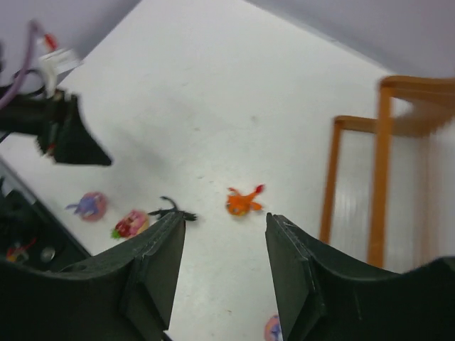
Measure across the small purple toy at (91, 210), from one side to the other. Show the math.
Actual size ≈ 5.6 cm
Edge pixels: (82, 197), (97, 219)
Size in the image = √((97 − 82)² + (219 − 197)²) = 27 px
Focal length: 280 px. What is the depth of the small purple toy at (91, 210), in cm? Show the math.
Distance from the camera = focal length × actual size / size in the image = 280 × 5.6 / 27 = 58.1 cm
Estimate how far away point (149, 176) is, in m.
0.609
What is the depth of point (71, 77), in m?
0.732
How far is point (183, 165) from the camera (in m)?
0.605
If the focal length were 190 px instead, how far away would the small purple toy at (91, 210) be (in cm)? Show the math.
Distance from the camera = focal length × actual size / size in the image = 190 × 5.6 / 27 = 39.4 cm
